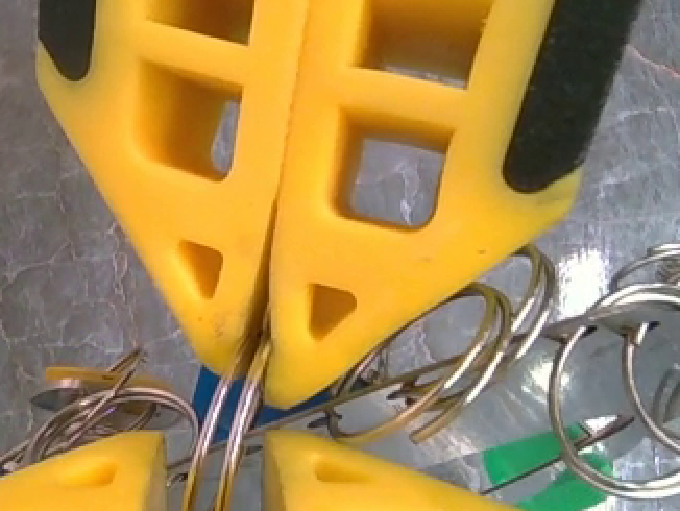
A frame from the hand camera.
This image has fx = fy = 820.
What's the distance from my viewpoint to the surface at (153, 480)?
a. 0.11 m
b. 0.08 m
b
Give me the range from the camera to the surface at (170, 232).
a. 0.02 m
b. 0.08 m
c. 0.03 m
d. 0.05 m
b
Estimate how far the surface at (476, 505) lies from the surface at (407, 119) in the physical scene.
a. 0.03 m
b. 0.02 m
a
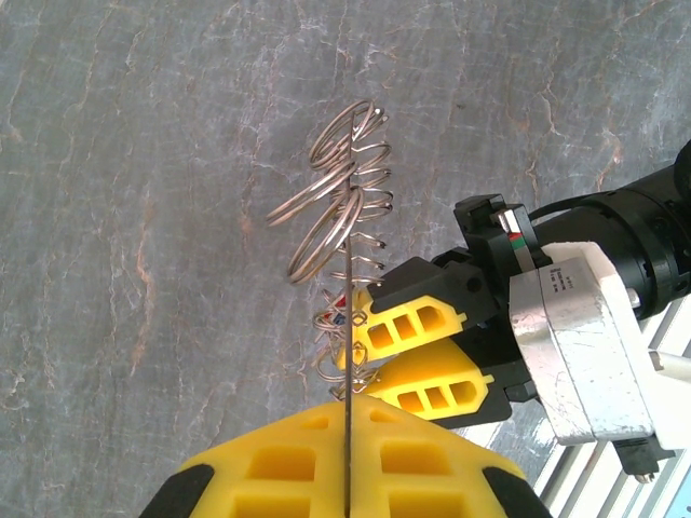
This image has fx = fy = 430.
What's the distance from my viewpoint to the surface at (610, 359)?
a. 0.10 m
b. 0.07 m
a
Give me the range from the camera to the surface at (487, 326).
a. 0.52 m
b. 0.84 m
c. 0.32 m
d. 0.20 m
d
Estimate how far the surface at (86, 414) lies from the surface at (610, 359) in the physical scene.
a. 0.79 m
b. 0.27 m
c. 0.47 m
c
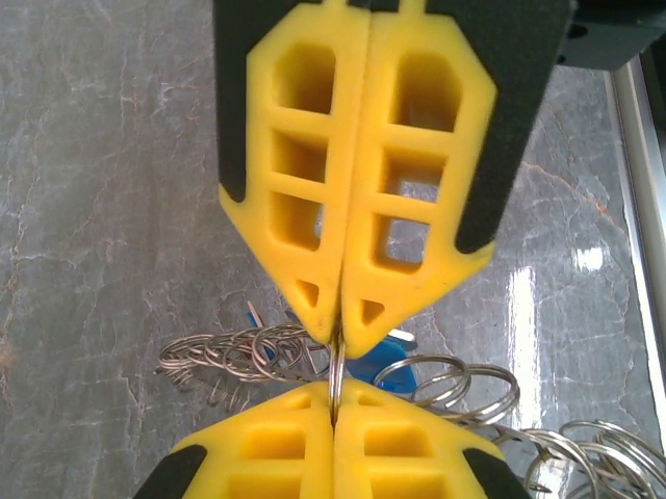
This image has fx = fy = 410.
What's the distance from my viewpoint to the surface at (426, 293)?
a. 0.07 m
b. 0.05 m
a
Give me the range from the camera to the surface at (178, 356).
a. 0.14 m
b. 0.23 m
b
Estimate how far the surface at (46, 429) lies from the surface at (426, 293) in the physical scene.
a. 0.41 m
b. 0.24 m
b
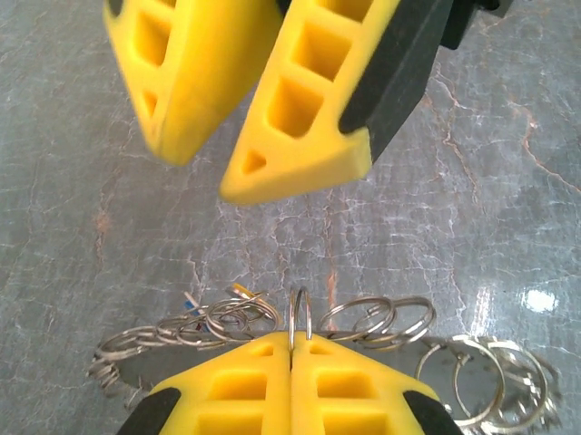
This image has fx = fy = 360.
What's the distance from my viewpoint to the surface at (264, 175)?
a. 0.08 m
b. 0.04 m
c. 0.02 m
a
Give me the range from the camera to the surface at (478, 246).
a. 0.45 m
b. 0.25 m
b
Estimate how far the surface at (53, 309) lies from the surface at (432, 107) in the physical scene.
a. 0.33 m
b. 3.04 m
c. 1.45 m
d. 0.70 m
a
